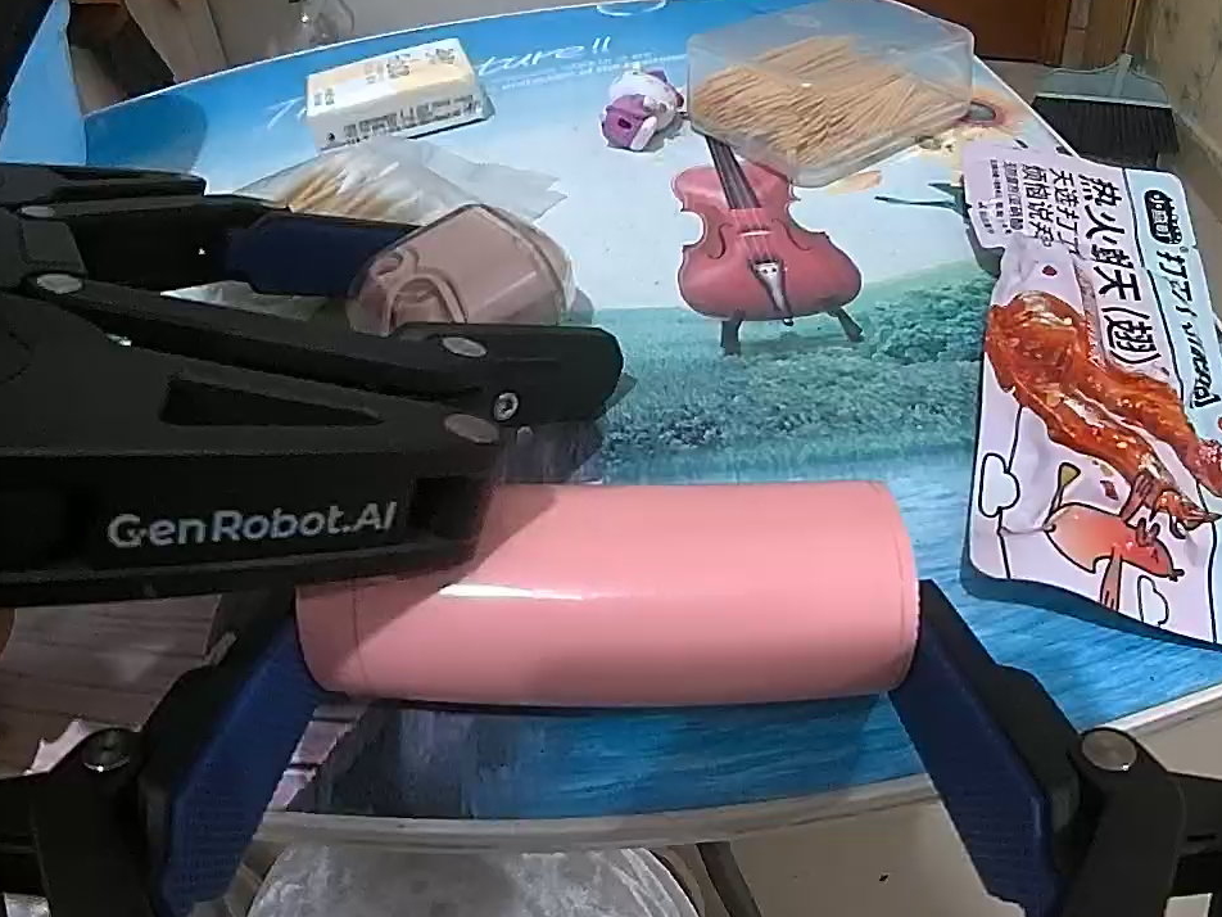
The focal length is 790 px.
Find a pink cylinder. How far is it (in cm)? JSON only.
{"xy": [591, 592], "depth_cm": 10.2}
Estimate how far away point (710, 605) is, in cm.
10.1
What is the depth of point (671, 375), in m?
0.174
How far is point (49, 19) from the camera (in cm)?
20.9
